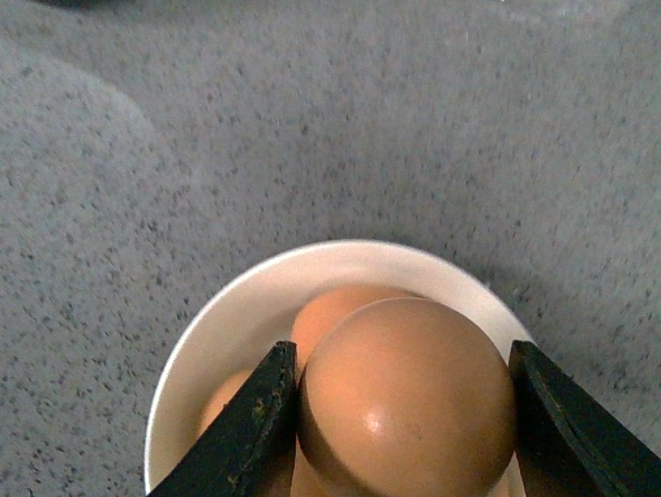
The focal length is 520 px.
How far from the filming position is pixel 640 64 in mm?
273

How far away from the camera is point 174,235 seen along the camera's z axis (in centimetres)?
22.1

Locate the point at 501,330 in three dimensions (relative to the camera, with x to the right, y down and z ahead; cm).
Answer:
(5.3, 2.5, 15.9)

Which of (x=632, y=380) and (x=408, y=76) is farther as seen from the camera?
(x=408, y=76)

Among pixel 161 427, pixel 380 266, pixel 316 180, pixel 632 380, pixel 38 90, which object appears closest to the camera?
pixel 161 427

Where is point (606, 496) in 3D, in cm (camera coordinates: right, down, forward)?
(3.5, 3.1, 6.4)

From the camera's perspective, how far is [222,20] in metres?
0.280

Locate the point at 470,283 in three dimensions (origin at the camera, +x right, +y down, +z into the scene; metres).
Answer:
(0.043, 0.011, 0.160)

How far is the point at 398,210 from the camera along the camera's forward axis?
0.228m

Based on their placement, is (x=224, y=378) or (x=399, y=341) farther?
(x=224, y=378)

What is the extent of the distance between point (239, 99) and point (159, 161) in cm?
5.0

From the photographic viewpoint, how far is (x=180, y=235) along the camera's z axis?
22.1 cm

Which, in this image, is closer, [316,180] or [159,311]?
[159,311]

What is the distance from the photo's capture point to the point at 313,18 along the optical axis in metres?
0.282

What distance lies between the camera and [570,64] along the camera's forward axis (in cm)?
27.2

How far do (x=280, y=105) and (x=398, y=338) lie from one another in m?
0.194

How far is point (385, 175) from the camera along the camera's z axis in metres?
0.236

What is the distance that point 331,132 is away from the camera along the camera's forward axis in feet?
0.810

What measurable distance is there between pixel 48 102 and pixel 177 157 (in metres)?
0.074

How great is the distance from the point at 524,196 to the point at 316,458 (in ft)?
0.596

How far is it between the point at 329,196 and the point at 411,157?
0.044 m

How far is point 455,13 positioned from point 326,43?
77 mm

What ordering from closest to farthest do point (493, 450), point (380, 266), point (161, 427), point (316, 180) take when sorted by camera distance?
point (493, 450), point (161, 427), point (380, 266), point (316, 180)
